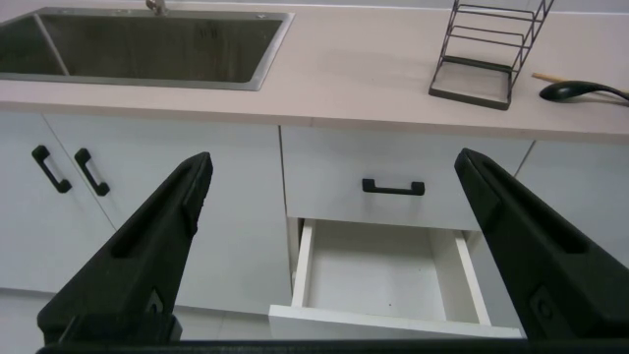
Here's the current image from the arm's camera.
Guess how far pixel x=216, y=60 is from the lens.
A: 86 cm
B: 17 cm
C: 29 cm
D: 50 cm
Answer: A: 86 cm
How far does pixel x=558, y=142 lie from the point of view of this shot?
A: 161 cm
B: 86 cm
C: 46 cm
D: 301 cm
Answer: C: 46 cm
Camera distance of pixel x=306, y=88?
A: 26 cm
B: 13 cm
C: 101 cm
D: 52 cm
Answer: D: 52 cm
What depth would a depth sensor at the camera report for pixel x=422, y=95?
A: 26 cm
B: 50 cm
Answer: B: 50 cm
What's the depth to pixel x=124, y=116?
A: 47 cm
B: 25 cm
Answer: A: 47 cm
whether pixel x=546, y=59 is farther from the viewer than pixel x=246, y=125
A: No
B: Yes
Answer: B: Yes
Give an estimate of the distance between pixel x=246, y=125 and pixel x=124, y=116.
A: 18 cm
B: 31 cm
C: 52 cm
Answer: A: 18 cm
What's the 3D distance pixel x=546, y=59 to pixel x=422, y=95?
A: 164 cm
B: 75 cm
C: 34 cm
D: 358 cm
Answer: C: 34 cm
